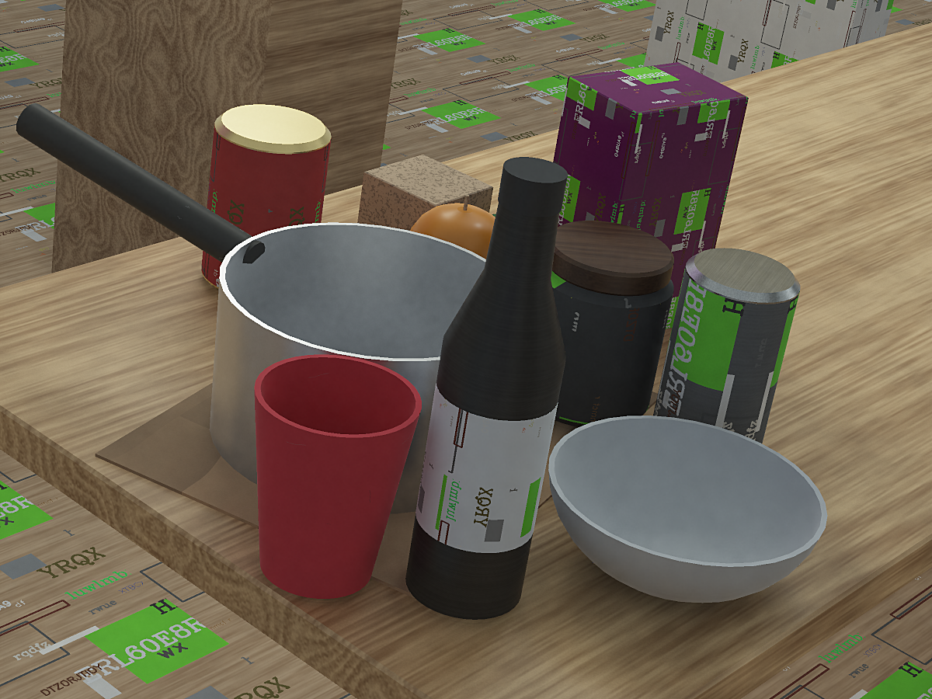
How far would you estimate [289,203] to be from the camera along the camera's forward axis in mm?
1224

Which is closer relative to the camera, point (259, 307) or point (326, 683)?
point (259, 307)

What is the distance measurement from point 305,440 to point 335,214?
1.636 ft

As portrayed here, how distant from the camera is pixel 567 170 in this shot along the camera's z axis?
4.116 feet

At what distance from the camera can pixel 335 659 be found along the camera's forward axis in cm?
95.4

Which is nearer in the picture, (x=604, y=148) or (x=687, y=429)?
(x=687, y=429)

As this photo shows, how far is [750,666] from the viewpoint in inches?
38.90

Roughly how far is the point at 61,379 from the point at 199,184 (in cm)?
134.8

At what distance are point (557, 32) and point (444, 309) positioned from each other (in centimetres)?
296.2

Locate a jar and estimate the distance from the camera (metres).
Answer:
(610, 318), 1.126 metres

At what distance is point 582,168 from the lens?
1243 mm

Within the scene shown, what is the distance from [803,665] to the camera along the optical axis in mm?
2149

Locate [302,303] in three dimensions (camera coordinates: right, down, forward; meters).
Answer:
(-0.097, -0.027, 1.158)

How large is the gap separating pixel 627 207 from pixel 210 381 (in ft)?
0.933

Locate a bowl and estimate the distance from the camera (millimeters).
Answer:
(683, 506), 1087 millimeters

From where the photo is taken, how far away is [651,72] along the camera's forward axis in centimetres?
126.8

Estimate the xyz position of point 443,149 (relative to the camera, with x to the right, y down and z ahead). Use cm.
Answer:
(-3.8, -34.5, 336.5)

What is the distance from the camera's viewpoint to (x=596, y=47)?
3990 mm

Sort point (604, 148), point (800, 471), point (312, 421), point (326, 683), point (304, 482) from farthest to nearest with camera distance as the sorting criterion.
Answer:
point (326, 683) → point (604, 148) → point (800, 471) → point (312, 421) → point (304, 482)
